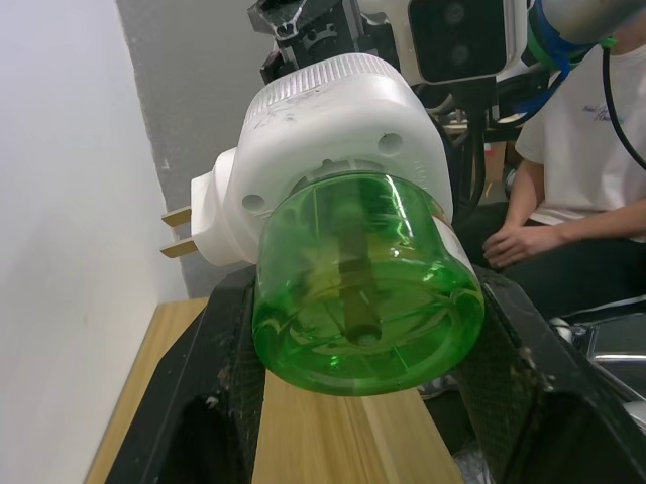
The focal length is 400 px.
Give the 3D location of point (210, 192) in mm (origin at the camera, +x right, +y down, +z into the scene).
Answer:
(-30, -13, 107)

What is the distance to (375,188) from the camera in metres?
0.077

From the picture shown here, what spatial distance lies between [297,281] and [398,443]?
12.47 inches

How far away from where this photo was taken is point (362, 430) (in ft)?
1.115

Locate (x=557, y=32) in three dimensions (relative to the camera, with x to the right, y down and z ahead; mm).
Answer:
(160, -140, 264)

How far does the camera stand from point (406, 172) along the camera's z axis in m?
0.089

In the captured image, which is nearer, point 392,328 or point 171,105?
point 392,328

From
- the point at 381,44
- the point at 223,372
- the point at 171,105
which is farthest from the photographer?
the point at 171,105

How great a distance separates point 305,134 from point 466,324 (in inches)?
1.88

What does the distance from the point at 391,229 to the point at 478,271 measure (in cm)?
2.3

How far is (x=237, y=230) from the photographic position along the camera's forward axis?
0.097 meters

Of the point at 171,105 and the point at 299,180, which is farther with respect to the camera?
the point at 171,105

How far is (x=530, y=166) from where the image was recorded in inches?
38.34

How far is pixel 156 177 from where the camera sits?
2.222ft

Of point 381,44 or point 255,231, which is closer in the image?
point 255,231

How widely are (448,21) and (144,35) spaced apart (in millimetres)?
618

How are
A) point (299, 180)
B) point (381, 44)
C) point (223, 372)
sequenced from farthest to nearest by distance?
1. point (381, 44)
2. point (299, 180)
3. point (223, 372)

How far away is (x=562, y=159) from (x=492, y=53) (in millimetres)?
930

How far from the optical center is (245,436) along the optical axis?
0.065 m

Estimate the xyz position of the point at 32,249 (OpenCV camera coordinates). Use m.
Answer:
(-0.227, 0.007, 0.311)

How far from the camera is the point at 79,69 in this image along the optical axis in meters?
0.443

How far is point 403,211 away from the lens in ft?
0.236

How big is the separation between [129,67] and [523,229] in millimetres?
874
